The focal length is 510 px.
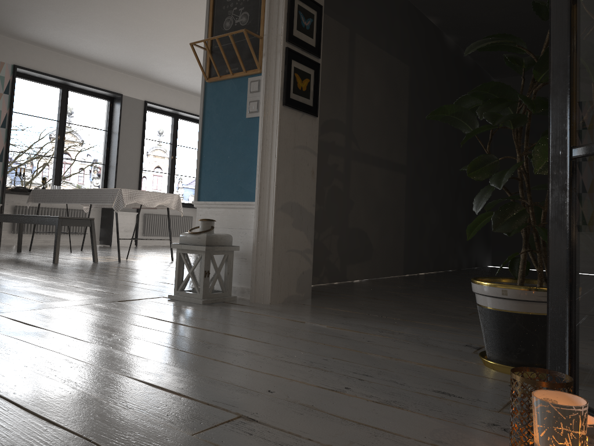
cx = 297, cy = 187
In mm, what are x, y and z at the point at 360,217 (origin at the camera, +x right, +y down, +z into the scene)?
(585, 272, 4726)

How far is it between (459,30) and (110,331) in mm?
5735

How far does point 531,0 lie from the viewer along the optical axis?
5504 millimetres

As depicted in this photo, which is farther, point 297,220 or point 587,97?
point 297,220

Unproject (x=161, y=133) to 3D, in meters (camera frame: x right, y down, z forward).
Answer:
(-12.69, -5.05, 48.07)

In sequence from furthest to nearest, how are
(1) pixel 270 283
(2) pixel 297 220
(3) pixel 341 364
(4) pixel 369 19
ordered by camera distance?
(4) pixel 369 19, (2) pixel 297 220, (1) pixel 270 283, (3) pixel 341 364

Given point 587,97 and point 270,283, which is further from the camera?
point 270,283

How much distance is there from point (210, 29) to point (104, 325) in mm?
2132

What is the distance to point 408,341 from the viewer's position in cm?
213

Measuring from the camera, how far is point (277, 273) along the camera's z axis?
9.94ft

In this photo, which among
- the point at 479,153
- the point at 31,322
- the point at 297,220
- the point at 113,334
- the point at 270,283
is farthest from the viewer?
the point at 479,153

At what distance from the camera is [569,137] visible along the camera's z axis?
4.09 feet

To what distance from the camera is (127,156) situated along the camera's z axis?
29.5ft

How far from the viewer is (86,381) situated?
1.42 metres

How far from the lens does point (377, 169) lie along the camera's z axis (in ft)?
16.4

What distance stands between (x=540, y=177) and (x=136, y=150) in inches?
264

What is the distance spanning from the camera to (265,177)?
3.07m

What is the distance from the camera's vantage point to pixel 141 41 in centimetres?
732

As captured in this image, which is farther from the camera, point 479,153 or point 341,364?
point 479,153

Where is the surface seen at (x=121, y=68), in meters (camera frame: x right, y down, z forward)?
(-2.97, -2.01, 8.69)

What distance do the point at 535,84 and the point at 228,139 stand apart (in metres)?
1.98

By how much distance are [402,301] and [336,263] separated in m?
1.08

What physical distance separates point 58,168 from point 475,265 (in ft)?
21.7
